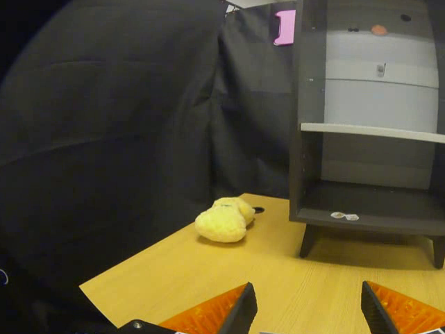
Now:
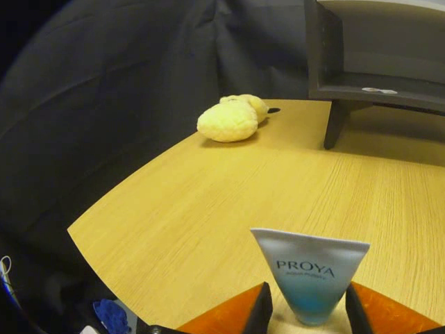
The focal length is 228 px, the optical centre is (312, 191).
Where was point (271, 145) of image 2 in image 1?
[256, 249]
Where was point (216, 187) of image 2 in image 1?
[214, 284]
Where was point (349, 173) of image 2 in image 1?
[317, 279]
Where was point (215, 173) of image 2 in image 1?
[212, 271]
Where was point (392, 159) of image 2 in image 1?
[352, 266]
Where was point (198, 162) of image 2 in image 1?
[197, 257]
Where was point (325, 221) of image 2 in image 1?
[297, 318]
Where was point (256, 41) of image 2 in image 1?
[247, 132]
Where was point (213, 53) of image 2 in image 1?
[207, 137]
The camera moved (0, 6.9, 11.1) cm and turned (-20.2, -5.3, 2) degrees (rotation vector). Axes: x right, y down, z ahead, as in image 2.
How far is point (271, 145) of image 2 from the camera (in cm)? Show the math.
Match in image 1: (256, 249)
Lens distortion: too large to triangulate
Depth ≈ 38.9 cm
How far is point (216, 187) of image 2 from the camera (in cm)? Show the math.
Match in image 1: (214, 284)
Lens distortion: too large to triangulate
Depth ≈ 30.7 cm
